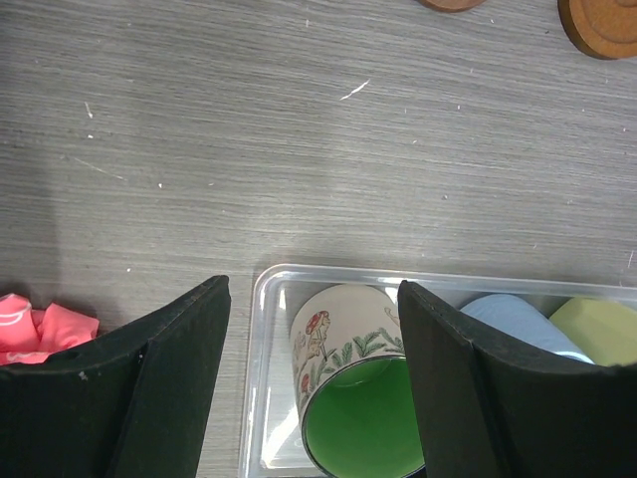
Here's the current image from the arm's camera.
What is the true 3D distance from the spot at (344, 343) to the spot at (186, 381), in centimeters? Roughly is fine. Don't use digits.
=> Sixteen centimetres
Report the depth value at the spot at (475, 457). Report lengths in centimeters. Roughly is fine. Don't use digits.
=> Eight centimetres
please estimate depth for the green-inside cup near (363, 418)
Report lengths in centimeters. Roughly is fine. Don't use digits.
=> Thirty-one centimetres
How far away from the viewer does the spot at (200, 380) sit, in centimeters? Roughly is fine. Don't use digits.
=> Eleven centimetres
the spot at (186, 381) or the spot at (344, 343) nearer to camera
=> The spot at (186, 381)
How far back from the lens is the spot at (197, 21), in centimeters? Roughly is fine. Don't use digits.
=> Twenty-six centimetres
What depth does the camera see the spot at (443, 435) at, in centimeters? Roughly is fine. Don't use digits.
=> Ten centimetres
